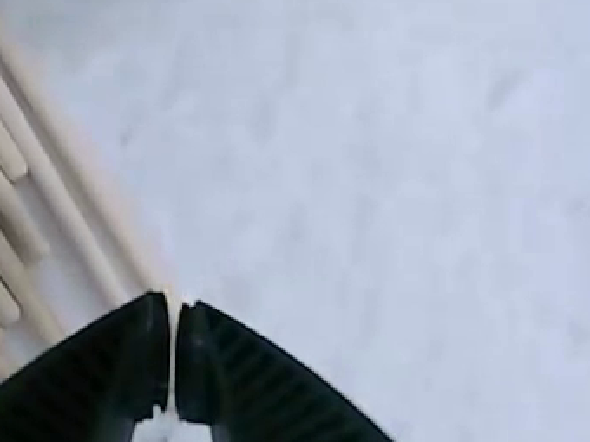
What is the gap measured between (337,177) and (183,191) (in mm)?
40

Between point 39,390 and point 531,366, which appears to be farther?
point 531,366

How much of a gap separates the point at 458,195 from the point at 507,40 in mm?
46

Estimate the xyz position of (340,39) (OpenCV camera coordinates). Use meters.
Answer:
(0.012, -0.047, 0.208)

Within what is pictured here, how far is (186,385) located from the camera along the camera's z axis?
0.418 feet

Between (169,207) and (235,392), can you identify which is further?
(169,207)

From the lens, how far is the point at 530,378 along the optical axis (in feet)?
0.675

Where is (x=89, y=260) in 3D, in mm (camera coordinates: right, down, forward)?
(-47, 9, 178)

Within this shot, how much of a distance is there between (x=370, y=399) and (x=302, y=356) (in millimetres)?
19

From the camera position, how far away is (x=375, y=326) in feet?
0.646

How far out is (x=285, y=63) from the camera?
0.202 m

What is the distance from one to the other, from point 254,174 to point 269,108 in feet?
0.058

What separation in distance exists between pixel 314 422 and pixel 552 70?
15.3cm

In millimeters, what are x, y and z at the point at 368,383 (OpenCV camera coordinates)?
(17, 39, 194)

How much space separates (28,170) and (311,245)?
0.232 ft

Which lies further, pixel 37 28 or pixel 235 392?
pixel 37 28

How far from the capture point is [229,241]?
0.190 m

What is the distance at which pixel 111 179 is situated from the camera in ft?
0.604

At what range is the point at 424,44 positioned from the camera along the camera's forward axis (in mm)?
215

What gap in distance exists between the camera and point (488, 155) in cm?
21.4

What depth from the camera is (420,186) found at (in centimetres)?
20.7
